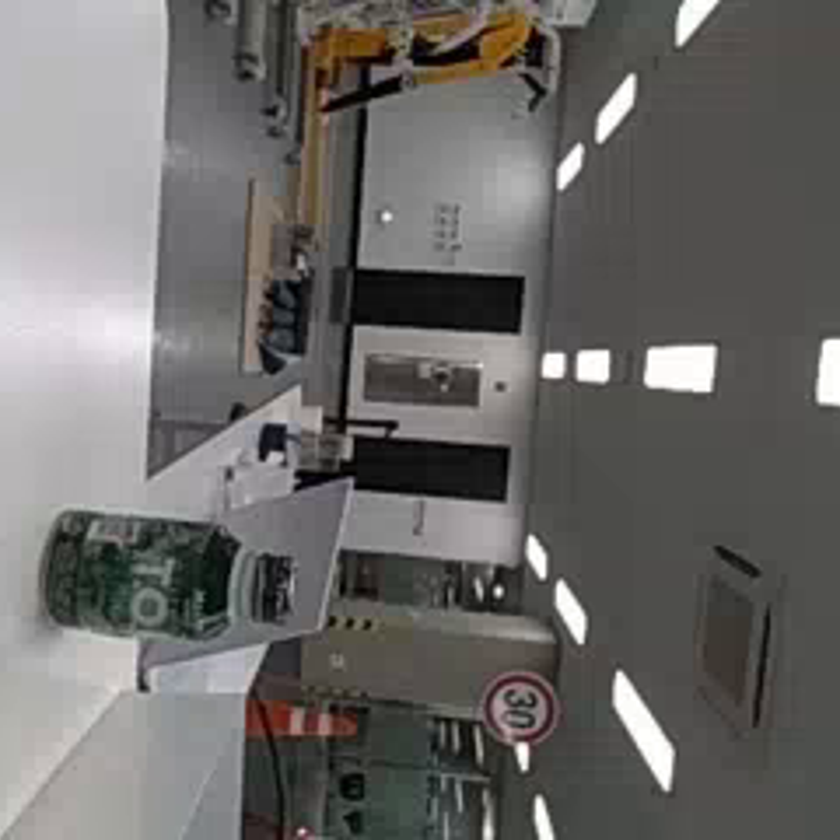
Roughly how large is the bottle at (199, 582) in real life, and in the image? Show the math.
Physical size: about 12.9 cm
Edge pixels: (47, 568), (291, 591)
Apparent size = sqrt((291 - 47)^2 + (591 - 568)^2) = 245 px
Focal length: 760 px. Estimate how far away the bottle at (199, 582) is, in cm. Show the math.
Depth = focal length * physical size / apparent size = 760 * 12.9 / 245 = 40.0 cm
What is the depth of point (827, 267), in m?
3.296
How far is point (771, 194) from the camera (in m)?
3.879
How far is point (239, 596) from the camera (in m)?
0.392
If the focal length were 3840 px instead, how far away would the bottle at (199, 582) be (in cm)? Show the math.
Depth = focal length * physical size / apparent size = 3840 * 12.9 / 245 = 202.2 cm
